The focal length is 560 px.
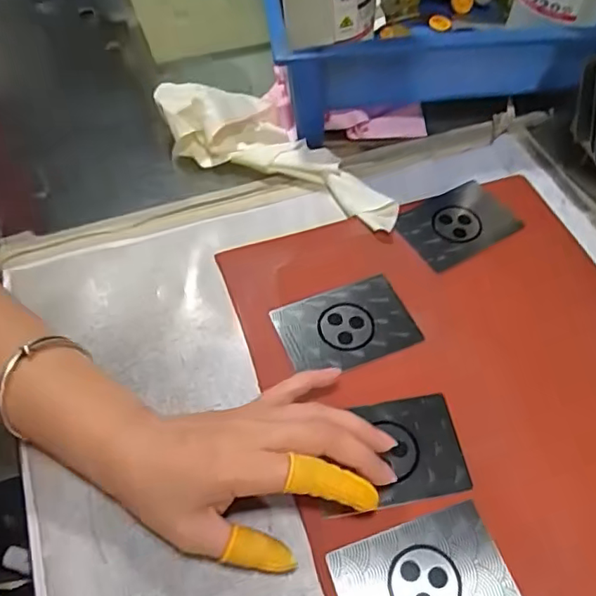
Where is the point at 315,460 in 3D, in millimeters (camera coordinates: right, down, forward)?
(9, 81, 277)

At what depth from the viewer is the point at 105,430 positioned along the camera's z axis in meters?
0.292

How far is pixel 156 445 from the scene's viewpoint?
28.2cm

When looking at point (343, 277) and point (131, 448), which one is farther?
point (343, 277)

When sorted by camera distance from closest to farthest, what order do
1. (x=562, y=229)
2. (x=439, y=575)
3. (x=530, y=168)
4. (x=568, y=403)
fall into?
1. (x=439, y=575)
2. (x=568, y=403)
3. (x=562, y=229)
4. (x=530, y=168)

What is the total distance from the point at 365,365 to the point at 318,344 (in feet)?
0.114

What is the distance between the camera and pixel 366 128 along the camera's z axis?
49.7cm

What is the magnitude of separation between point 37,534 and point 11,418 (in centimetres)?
6.6

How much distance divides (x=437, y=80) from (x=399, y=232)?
15.3cm

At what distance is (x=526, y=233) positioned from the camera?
0.412 m

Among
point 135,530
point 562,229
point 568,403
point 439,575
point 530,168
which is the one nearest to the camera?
point 439,575

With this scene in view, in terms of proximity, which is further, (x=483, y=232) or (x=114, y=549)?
(x=483, y=232)

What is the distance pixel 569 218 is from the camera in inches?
17.24

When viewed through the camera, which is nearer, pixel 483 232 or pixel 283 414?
pixel 283 414

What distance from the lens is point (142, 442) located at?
28.6cm

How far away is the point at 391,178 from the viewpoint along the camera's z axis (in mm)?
476

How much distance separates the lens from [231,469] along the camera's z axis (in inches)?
10.54

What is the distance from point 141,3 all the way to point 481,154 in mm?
500

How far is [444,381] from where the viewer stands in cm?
34.7

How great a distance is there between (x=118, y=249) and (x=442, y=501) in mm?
291

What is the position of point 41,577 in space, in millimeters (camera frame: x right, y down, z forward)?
(-135, 148, 301)

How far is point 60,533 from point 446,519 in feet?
0.690

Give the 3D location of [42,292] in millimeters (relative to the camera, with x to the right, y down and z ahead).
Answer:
(-179, -3, 413)
